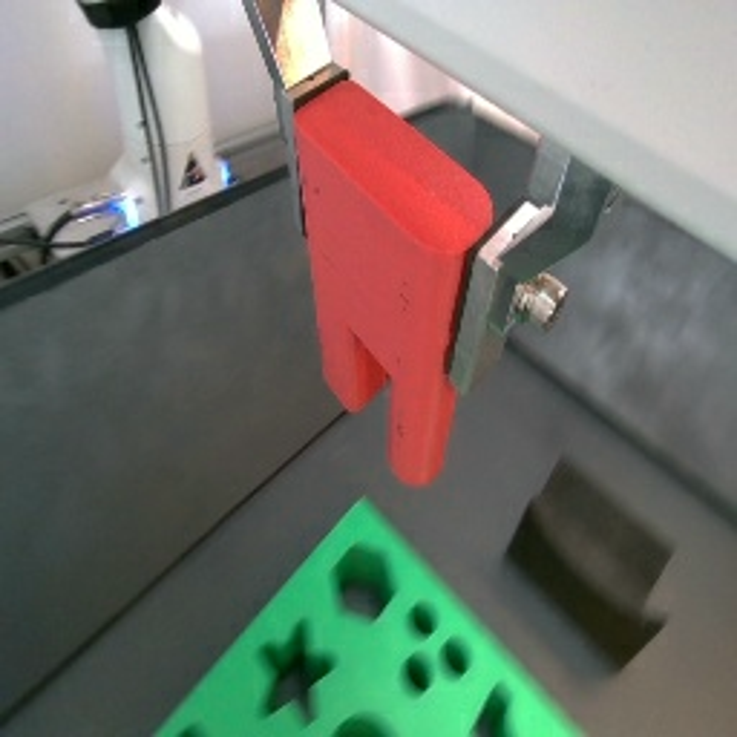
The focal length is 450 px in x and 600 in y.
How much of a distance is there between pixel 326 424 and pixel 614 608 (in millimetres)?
306

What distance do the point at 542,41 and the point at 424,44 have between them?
0.02 meters

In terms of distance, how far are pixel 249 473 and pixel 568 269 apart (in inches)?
18.19

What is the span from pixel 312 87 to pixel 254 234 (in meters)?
0.35

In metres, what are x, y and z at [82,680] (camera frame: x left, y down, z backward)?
(0.221, 0.184, -0.355)

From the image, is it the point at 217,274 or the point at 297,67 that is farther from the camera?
the point at 217,274

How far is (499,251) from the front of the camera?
101 mm

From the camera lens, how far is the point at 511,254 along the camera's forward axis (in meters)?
0.10

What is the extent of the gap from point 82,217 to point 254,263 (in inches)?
12.70

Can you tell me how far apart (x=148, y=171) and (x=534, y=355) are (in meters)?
0.54

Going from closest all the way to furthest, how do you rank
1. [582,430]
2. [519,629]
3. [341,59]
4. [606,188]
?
[606,188] → [519,629] → [582,430] → [341,59]

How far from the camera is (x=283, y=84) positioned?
0.13 meters

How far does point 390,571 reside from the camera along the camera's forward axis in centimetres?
38.2

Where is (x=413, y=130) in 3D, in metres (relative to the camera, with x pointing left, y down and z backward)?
(-0.015, -0.051, -0.127)

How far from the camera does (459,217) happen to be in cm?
11.1

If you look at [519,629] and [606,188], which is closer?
[606,188]

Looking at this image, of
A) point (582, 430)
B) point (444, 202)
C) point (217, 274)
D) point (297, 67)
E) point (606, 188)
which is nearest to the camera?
point (606, 188)

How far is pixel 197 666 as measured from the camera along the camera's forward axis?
36.9 cm

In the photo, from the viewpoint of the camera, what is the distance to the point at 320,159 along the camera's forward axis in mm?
128

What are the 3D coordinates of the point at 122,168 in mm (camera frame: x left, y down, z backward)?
(317, -204, -597)

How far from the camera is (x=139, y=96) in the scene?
52.1 centimetres

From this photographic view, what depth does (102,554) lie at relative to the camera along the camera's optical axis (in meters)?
0.38

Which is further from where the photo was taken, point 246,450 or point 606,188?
point 246,450
